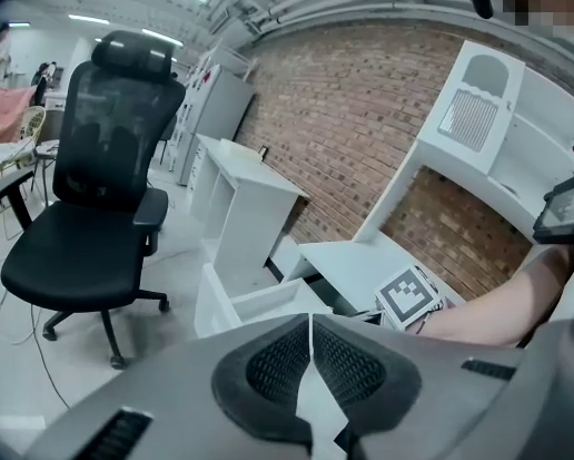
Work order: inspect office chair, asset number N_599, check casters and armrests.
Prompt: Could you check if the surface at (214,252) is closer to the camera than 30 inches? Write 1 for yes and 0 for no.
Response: 0

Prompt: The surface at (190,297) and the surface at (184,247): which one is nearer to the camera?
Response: the surface at (190,297)

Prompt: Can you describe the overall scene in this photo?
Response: A gripper's dark, textured jaws point into an indoor room with white furniture against a brick-patterned wall. A black office chair stands on the left, and a person's arm reaches in from the right. The view is tilted and curved, as if through a wide-angle lens.

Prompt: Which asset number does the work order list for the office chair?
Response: The work order lists asset number N_599 for the office chair.

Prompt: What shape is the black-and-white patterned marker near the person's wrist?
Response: Square

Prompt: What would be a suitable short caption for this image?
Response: Gripper's view of a furnished room

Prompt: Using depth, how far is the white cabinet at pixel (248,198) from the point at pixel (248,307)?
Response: 26.1 inches

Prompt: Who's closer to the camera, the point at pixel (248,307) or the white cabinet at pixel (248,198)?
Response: the point at pixel (248,307)

